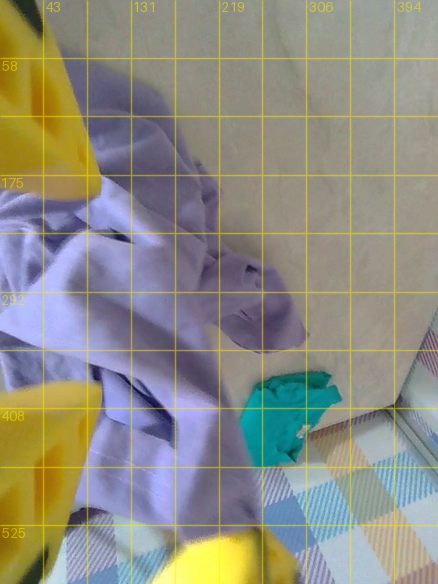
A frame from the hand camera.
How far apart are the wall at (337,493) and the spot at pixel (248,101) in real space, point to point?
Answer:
724 millimetres.
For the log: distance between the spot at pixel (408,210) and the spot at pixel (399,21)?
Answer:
212 millimetres.
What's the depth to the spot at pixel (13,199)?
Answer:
222 millimetres.
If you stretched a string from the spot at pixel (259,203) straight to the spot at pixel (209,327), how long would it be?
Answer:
176 millimetres.
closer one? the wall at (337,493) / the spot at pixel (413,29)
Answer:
The spot at pixel (413,29).
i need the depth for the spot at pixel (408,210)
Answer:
454 millimetres.
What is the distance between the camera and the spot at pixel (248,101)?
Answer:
317 millimetres.
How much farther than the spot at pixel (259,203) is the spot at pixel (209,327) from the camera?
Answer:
87 millimetres.
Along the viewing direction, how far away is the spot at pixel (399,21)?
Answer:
316 millimetres.
